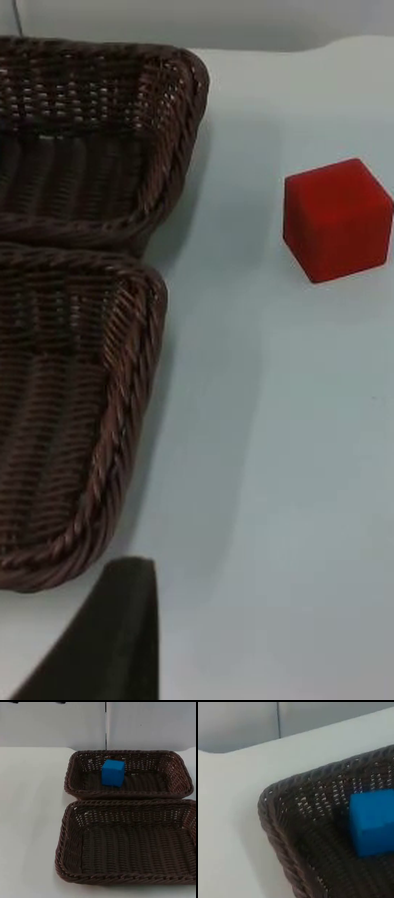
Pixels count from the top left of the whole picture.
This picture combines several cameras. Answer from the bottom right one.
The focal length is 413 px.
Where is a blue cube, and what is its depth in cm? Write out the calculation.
Position in the image: (378, 821)
Edges: (373, 791), (383, 853)
Apparent span = √((383 − 373)² + (853 − 791)²) = 63 px
Actual span ≈ 6.9 cm
Distance from the camera = focal length × actual span ÷ apparent span = 413 × 6.9 ÷ 63 = 45.2 cm
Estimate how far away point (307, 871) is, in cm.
43.1
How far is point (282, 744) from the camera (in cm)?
54.5
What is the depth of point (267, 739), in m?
0.579
